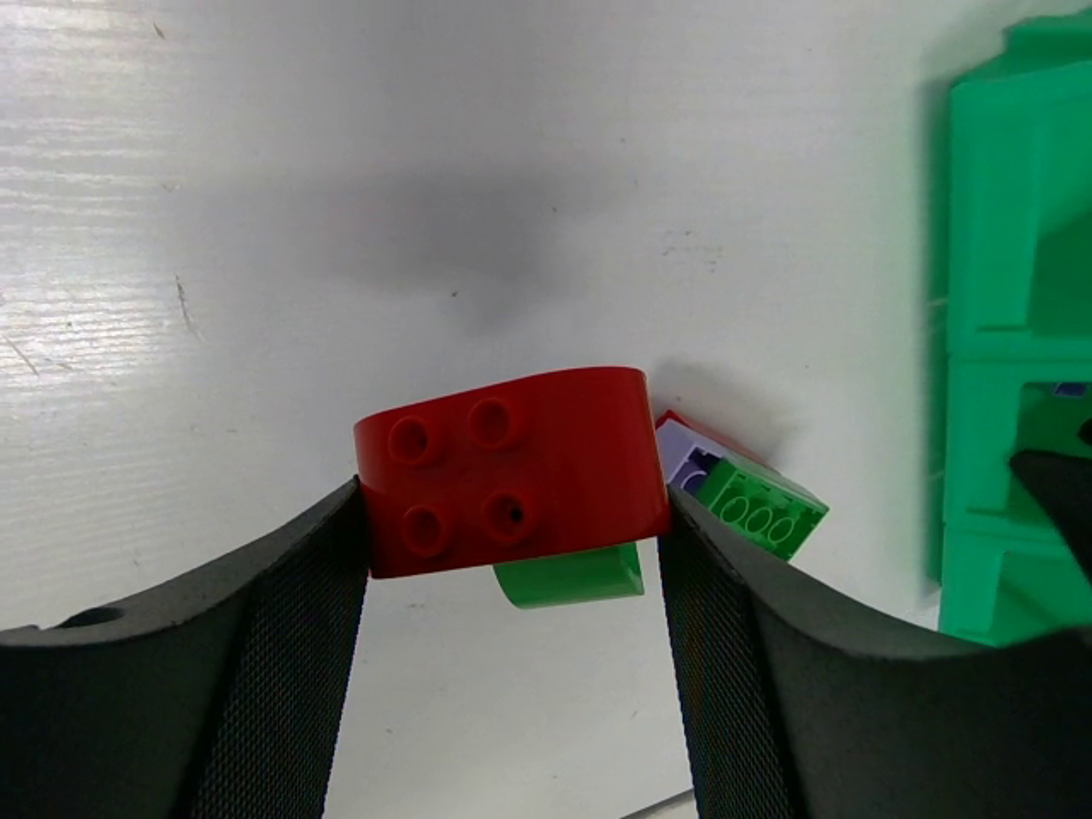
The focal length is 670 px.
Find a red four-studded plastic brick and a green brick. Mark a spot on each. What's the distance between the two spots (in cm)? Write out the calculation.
Red four-studded plastic brick: pixel (540, 464), depth ≈ 11.6 cm
Green brick: pixel (772, 511), depth ≈ 26.8 cm
Difference in the image plane ≈ 9.7 cm
Depth difference = 26.8 - 11.6 = 15.2 cm
Straight-line distance = √(difference in the image plane² + depth difference²) = √(9.7² + 15.2²) = 18.0 cm
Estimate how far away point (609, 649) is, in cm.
34.9
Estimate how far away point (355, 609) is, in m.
0.130
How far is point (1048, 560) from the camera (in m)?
0.444
